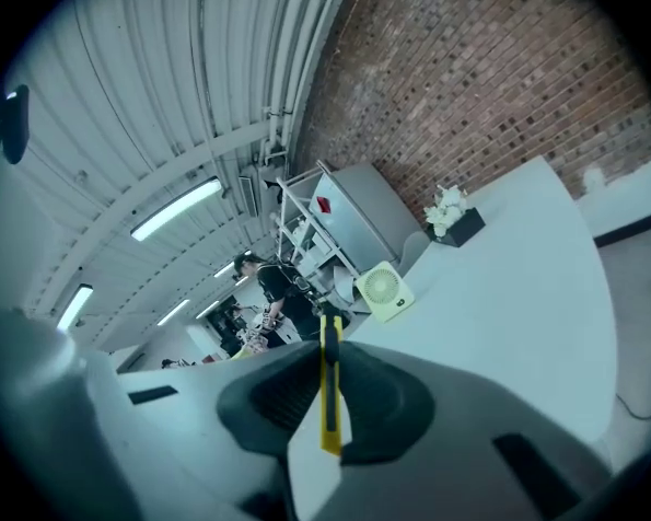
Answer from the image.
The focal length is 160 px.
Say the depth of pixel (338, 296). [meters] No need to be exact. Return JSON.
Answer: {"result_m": 2.58}
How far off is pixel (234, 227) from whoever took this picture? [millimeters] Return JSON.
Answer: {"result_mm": 3374}
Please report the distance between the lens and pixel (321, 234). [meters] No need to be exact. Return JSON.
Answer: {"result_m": 1.69}
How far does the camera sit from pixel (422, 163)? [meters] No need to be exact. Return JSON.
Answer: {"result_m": 1.11}
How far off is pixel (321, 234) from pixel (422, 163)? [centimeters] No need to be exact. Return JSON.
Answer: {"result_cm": 114}
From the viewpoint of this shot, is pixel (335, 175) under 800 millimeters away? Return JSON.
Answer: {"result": false}
